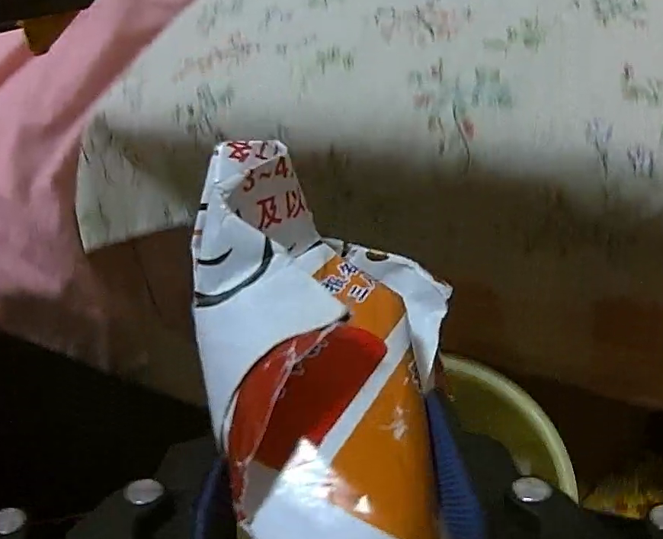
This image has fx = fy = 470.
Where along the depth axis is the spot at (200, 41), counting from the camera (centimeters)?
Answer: It's 27.2 cm away.
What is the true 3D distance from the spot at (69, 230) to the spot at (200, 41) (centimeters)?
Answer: 15.0 cm
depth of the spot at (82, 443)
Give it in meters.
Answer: Maybe 0.240 m.
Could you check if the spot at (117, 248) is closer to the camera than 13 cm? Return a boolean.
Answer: False
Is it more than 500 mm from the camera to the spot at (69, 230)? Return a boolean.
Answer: False
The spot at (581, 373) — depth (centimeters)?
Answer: 30.1 cm.
